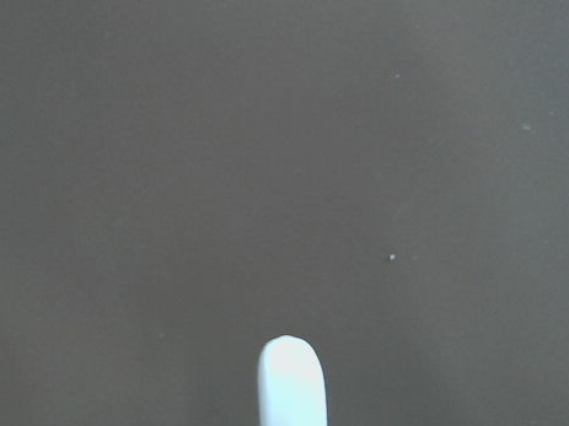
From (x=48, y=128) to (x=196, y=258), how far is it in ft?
0.301

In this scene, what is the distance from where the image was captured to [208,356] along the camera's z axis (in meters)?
0.241

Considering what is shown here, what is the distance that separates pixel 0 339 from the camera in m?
0.258

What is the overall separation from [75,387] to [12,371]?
33 millimetres

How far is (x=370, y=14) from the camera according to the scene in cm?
23.1

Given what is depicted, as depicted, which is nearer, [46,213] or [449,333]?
[449,333]

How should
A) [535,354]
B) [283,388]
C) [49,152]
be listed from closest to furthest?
[283,388] → [535,354] → [49,152]

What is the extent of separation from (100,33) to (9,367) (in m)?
0.160

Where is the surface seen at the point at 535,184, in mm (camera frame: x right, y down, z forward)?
(95, -11, 222)

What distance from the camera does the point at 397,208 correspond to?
9.00 inches

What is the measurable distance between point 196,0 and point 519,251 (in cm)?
16.7

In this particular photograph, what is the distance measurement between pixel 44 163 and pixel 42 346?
0.276 ft

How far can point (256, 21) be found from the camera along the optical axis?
238 millimetres

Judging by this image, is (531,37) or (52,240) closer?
(531,37)

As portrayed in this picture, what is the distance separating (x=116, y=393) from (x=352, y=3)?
0.640 ft

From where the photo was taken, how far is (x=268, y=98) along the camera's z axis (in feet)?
0.778

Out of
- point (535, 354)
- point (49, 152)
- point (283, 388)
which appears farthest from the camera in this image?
point (49, 152)

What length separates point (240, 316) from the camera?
0.239 m

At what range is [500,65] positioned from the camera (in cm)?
22.4

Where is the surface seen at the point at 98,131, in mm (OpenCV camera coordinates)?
(-83, -36, 250)

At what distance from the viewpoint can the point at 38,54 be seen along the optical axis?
0.834 feet

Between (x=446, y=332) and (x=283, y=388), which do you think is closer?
(x=283, y=388)

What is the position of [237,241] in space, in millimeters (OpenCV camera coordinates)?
(-20, 12, 239)
